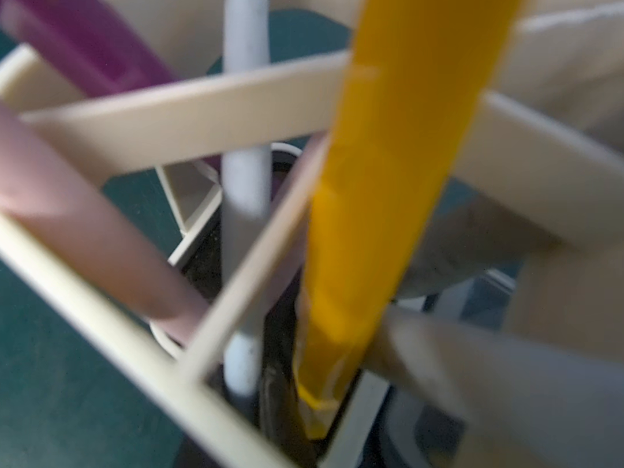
what is distance of the surface at 407,455 to the camera
(Unit: centimeters) Number only.
=> 13.0
Estimate the distance between the camera and the surface at 111,415. (Unit: centimeters) Number only.
=> 12.8
Where along the depth axis is the surface at 83,347, counting from the camera (centimeters)? Number only.
=> 13.1
How far back from the lens is the surface at 178,8 (centimeters)? Number only.
=> 7.2
Which of the surface at 587,4 and the surface at 86,434 is at the front, depth-wise?
=> surface at 587,4
Are the camera and the surface at 301,394 more than 5 cm apart?
=> yes
